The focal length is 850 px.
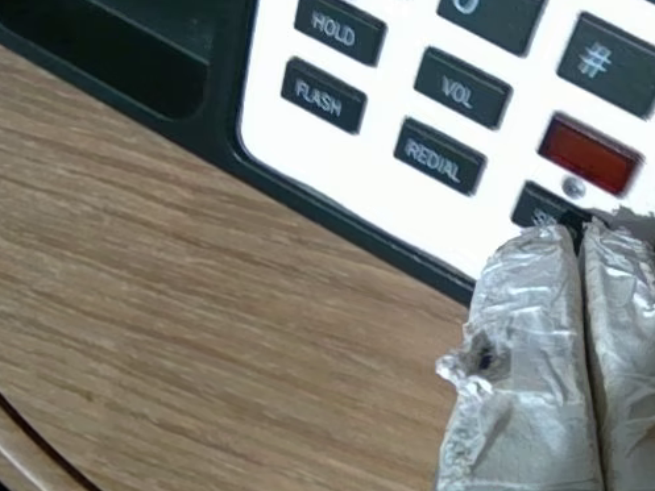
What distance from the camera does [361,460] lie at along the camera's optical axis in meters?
0.20

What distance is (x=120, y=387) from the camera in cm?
23.0

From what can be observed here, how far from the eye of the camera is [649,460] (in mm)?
80

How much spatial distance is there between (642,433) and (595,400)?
0.41 inches

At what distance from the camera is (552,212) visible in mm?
126

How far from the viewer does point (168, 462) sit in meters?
0.23

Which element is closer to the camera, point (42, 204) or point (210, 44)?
point (210, 44)

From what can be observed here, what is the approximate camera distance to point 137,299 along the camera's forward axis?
0.715 feet

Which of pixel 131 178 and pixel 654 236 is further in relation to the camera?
pixel 131 178

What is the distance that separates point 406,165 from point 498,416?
58mm

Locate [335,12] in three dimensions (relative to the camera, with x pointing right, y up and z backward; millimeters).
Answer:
(2, 35, -132)

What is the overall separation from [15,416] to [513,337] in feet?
0.65

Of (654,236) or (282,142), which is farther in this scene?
(282,142)

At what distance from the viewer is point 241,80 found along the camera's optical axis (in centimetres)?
14.8

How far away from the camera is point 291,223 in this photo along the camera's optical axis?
0.19m

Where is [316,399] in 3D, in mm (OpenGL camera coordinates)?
(-2, -36, -197)

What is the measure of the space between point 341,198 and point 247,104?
0.02m

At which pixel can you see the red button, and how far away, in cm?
(588, 153), 11.9 cm
